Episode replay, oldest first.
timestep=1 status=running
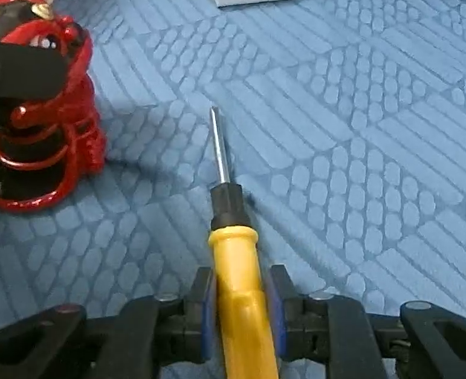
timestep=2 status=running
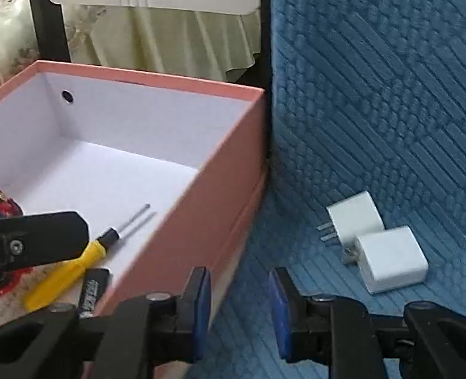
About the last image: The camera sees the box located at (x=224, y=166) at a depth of 357 millimetres.
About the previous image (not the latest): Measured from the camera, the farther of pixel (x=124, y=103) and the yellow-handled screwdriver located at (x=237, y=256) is pixel (x=124, y=103).
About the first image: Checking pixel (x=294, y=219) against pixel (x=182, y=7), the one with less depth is pixel (x=294, y=219).
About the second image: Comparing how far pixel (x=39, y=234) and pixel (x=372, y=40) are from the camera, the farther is pixel (x=372, y=40).
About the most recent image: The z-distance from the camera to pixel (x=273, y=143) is 411 millimetres.
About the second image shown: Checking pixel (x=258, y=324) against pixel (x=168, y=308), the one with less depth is pixel (x=168, y=308).
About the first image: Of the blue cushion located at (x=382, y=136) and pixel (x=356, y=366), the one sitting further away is the blue cushion located at (x=382, y=136).
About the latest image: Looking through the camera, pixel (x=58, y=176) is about 522 millimetres away.
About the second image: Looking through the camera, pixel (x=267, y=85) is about 405 millimetres away.
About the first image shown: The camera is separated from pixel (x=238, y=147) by 218 millimetres.
